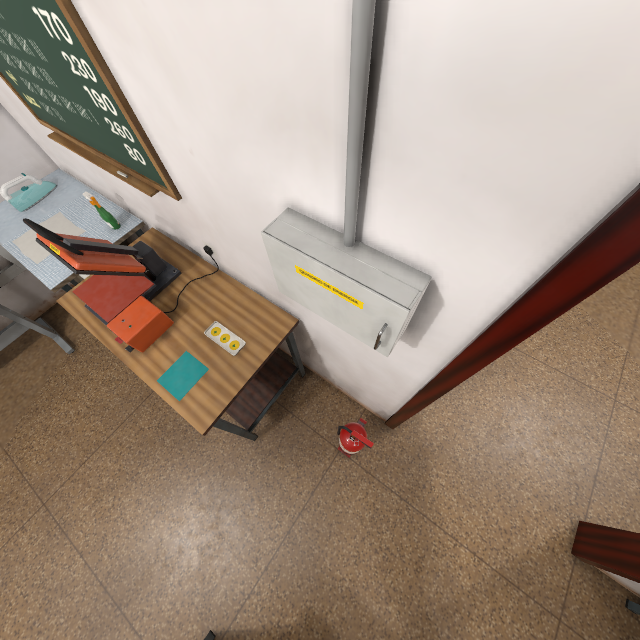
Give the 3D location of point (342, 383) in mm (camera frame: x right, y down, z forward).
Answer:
(143, 402, 1775)

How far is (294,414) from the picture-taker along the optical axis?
1.907 meters

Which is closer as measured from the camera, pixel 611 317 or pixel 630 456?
pixel 630 456

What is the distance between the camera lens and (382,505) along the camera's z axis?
1642 mm

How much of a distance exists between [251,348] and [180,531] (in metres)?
1.267

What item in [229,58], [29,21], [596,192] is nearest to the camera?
[596,192]

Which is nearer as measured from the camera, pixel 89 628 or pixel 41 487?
pixel 89 628

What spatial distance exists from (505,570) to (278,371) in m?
1.633

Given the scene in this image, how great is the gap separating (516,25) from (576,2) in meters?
0.045

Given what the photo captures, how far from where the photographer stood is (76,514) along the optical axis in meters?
1.693

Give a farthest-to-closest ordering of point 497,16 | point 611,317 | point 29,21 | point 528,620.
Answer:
point 611,317
point 528,620
point 29,21
point 497,16

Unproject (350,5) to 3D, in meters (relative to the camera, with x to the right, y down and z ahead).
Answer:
(0.037, -0.383, 0.341)

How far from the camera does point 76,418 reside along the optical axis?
1.963 meters

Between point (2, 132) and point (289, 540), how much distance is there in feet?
9.810

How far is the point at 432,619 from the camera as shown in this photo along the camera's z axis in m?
1.409

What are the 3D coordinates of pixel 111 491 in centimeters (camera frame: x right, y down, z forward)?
(-129.6, 106.6, 174.2)

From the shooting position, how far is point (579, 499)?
1611 mm

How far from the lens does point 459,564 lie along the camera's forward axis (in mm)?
1502

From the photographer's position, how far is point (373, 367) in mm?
1227

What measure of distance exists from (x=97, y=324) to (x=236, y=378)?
77.2cm

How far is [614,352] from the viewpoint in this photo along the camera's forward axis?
6.572 ft

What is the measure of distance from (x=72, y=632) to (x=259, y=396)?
1482mm

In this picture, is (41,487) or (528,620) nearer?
(528,620)
